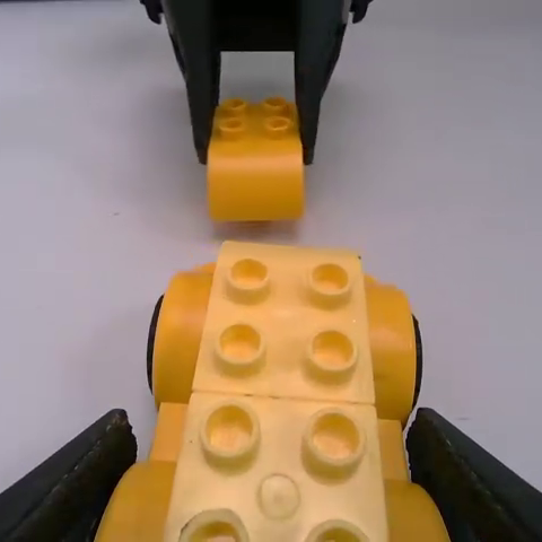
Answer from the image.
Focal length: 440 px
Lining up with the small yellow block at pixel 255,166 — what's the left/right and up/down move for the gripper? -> left: 0.1 inches / up: 1.6 inches
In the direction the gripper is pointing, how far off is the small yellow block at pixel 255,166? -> 3.0 inches
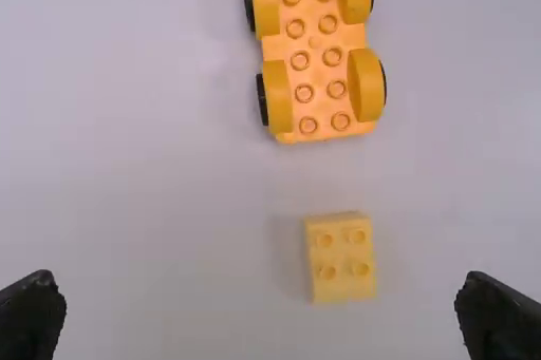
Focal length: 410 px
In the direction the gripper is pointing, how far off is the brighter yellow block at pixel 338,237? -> 3.7 inches
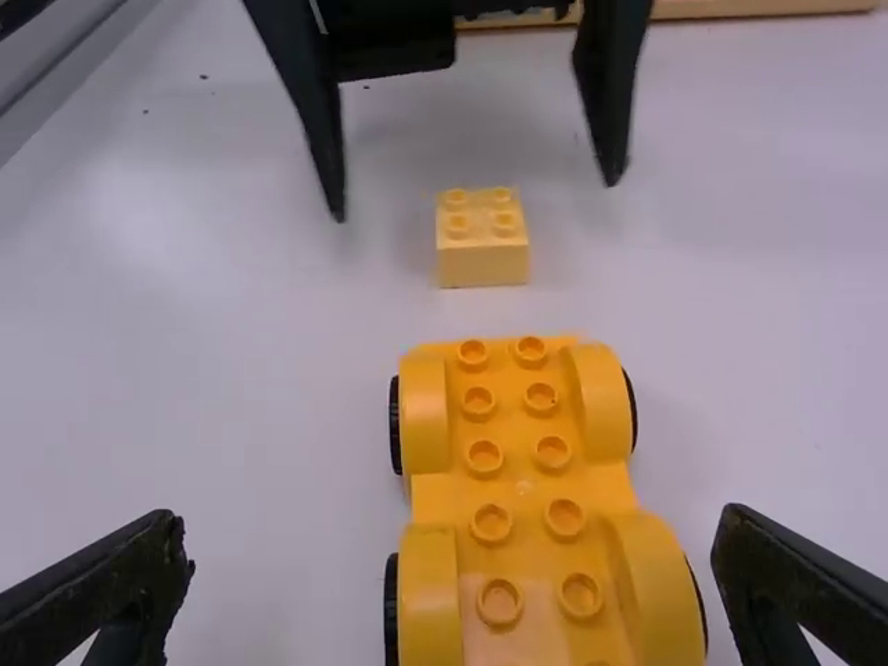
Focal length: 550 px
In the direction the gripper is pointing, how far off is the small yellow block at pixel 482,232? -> 4.6 inches
